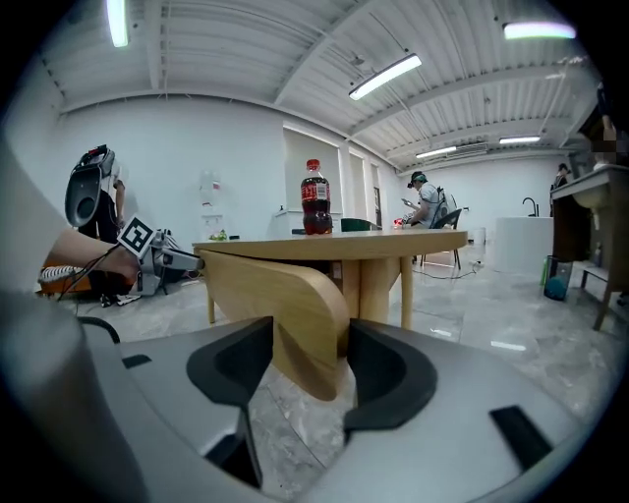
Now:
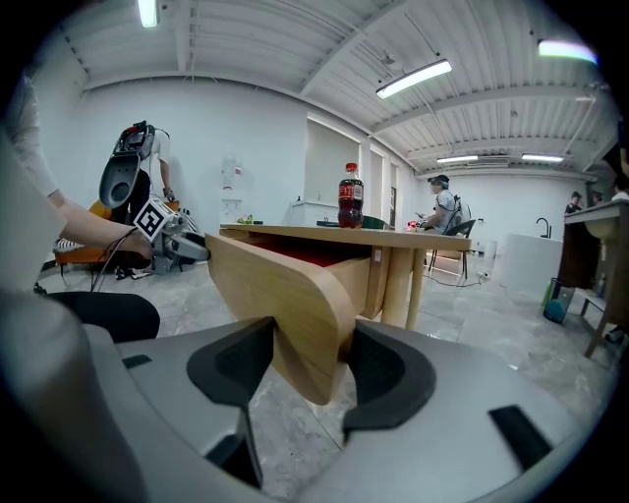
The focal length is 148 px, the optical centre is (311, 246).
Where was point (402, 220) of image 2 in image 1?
[388, 219]
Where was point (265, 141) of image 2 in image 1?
[243, 154]
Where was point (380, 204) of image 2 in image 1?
[365, 206]
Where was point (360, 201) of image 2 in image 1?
[326, 202]
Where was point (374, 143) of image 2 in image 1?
[353, 146]
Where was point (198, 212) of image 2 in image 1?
[179, 232]
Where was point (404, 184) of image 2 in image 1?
[386, 183]
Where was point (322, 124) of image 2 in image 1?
[299, 131]
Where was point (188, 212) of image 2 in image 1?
[169, 232]
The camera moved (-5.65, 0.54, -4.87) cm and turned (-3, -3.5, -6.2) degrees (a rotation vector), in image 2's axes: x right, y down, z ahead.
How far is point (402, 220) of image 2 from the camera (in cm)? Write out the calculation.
Match in image 1: (388, 219)
Lens distortion: too large to triangulate
Estimated depth ≈ 426.3 cm
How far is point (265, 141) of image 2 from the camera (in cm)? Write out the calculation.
Match in image 1: (243, 154)
Lens distortion: too large to triangulate
Estimated depth ≈ 194.0 cm
